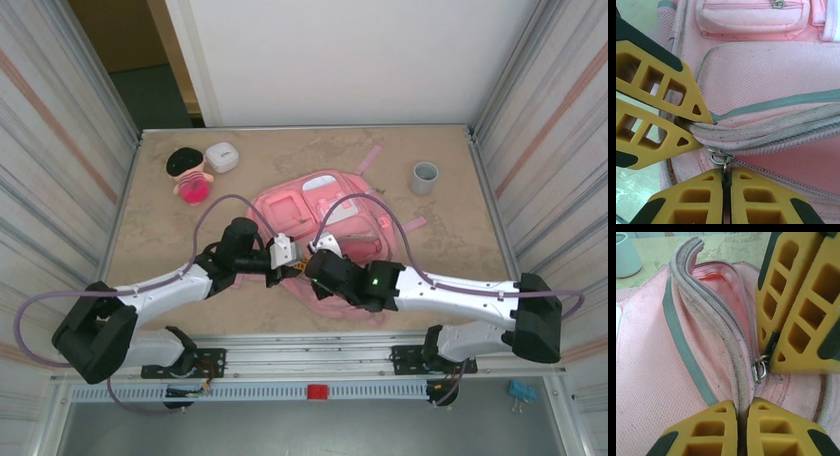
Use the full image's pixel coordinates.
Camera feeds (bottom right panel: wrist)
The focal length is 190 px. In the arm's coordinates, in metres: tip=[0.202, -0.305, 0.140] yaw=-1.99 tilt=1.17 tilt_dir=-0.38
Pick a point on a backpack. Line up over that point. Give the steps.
Backpack: at (645, 369)
Going straight down, the gripper lands at: (743, 410)
Gap right in the image ~ -0.086 m
Gap up in the image ~ 0.051 m
Image right, in the arm's axes = (cos(yaw), sin(yaw)) = (cos(-1.99), sin(-1.99)) = (-0.407, -0.913)
Image up, in the arm's axes = (-sin(yaw), cos(yaw)) = (0.913, -0.407)
Move = gap right * image right + gap up * image up = -0.086 * (-0.407, -0.913) + 0.051 * (0.913, -0.407) = (0.082, 0.058) m
Target = tip + move = (0.202, -0.305) + (0.082, 0.058) = (0.284, -0.247) m
Distance to move = sqrt(0.082**2 + 0.058**2) = 0.100 m
Already lined up (within 0.02 m)? 0.100 >= 0.02, so no
